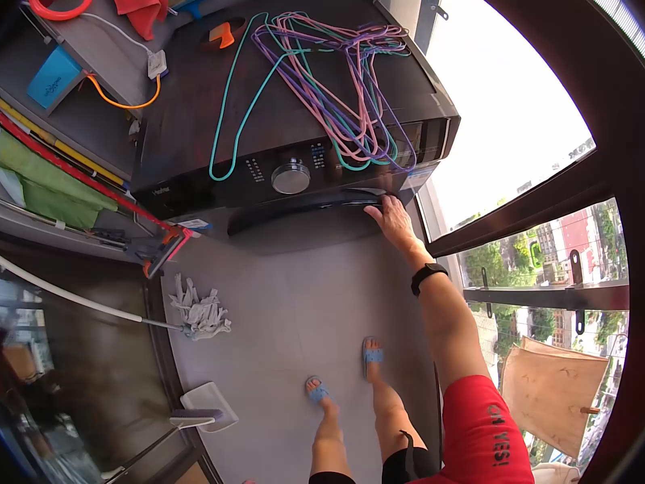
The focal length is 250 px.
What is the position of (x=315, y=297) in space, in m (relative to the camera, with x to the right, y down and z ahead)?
(-0.029, 0.247, 1.076)

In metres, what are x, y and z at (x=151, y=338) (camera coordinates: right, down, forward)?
(-0.951, 0.550, 1.067)

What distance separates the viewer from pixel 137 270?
1.082 m

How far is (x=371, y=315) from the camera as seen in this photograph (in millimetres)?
1062

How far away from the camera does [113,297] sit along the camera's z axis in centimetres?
93.2

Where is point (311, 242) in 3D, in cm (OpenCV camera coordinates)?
(-4.6, 0.1, 104.2)

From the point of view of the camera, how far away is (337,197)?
0.508 meters

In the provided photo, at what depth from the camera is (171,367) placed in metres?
1.099

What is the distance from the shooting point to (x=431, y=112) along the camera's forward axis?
1.077 feet

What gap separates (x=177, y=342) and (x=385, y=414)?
118.3cm

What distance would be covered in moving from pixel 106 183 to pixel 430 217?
43.77 inches

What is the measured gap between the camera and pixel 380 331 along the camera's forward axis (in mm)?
1060

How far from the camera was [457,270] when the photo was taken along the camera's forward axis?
2.729ft

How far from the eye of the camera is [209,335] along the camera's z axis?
106.7 centimetres

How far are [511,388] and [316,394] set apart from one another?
874mm
